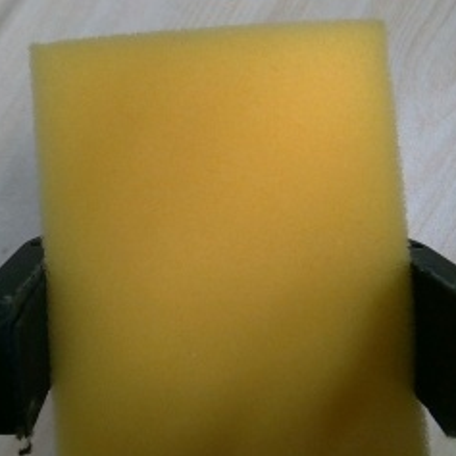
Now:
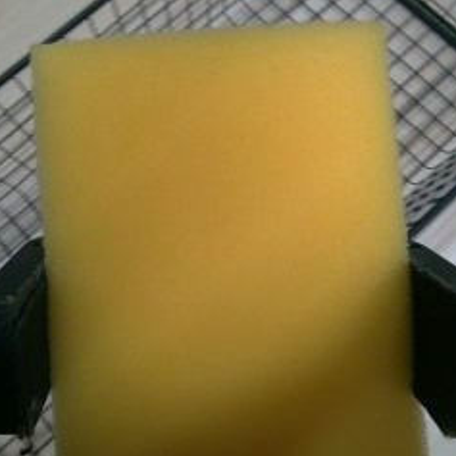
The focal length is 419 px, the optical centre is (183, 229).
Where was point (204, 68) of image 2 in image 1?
moved
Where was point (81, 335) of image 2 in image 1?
moved
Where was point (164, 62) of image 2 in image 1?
moved
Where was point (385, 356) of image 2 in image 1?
moved
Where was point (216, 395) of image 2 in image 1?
moved
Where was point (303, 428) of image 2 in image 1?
moved
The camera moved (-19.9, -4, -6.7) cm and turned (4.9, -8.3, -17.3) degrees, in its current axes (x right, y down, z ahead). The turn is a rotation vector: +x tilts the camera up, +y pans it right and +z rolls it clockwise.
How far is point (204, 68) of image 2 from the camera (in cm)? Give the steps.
Match in image 1: it moved, so can't triangulate
Estimated depth ≈ 7.4 cm
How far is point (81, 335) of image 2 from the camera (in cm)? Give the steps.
Match in image 1: it moved, so can't triangulate
Estimated depth ≈ 7.7 cm
